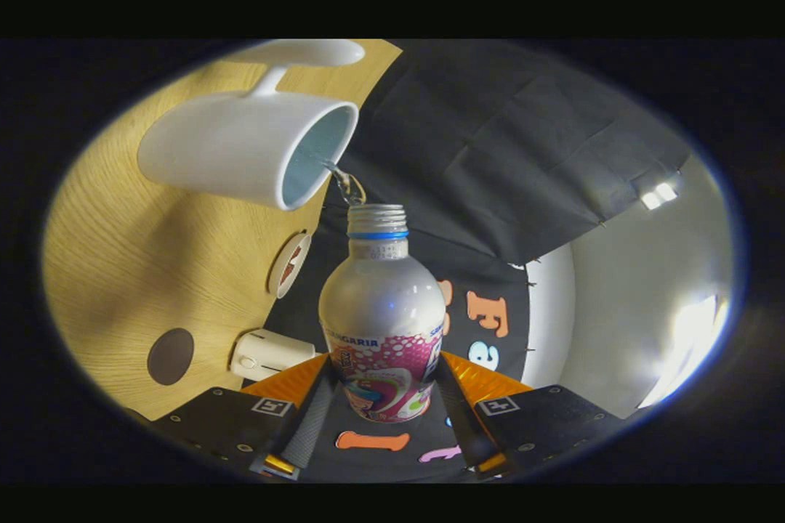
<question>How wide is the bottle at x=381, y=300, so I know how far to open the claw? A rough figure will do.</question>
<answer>0.06 metres.</answer>
